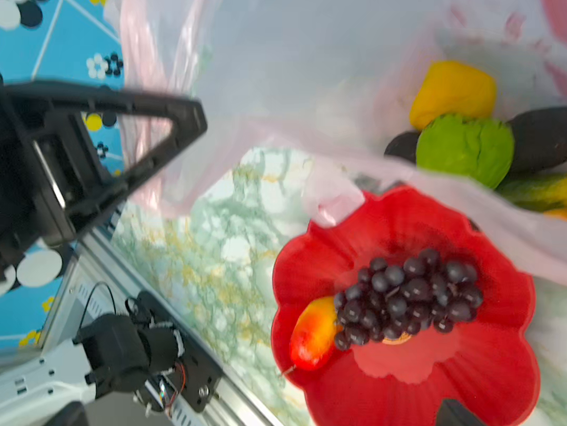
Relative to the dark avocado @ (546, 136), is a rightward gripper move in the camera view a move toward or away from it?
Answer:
Toward
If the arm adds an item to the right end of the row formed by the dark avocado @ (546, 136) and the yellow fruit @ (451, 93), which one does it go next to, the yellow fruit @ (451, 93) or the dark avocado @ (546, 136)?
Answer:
The dark avocado
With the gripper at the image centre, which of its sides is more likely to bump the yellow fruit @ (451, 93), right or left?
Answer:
Right
